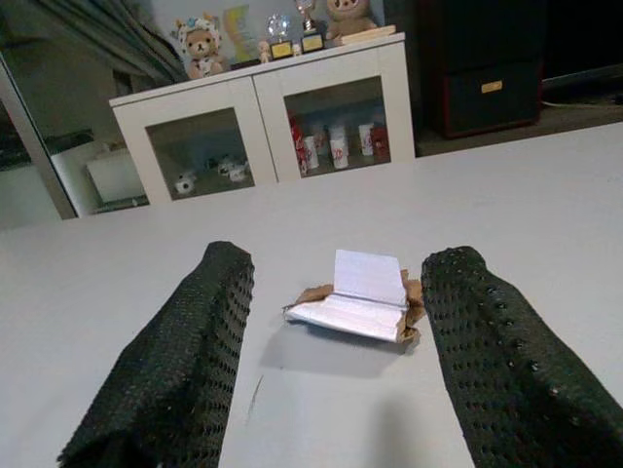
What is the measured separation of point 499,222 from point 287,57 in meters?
0.912

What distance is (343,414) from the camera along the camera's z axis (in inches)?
7.82

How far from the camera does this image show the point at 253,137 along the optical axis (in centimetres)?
98.0

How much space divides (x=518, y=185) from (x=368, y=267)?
0.229m

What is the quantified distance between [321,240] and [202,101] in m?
0.702

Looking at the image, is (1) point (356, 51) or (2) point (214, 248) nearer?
(2) point (214, 248)

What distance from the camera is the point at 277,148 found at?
98.5 centimetres

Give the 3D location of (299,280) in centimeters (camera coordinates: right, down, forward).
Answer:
(-0.9, 4.2, 32.9)

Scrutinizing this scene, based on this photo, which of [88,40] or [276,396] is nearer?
[276,396]

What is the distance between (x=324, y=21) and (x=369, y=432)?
1133mm

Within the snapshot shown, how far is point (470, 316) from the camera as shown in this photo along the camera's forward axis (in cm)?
7.7

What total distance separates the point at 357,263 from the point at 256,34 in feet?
3.313

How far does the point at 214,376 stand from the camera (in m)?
0.070

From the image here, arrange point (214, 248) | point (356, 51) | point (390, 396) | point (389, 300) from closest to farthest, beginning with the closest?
point (214, 248)
point (390, 396)
point (389, 300)
point (356, 51)

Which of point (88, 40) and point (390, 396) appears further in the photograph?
point (88, 40)

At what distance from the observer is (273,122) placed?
96.3 centimetres

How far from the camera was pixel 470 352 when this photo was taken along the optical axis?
0.253 feet

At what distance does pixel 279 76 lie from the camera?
0.923 meters

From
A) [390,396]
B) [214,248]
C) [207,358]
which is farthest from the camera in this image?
[390,396]

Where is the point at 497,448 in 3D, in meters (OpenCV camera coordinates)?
(0.033, 0.038, 0.068)

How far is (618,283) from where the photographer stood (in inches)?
9.59

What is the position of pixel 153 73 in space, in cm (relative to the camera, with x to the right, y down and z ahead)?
(-45.9, -45.8, 115.2)

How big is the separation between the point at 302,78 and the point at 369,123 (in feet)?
0.655
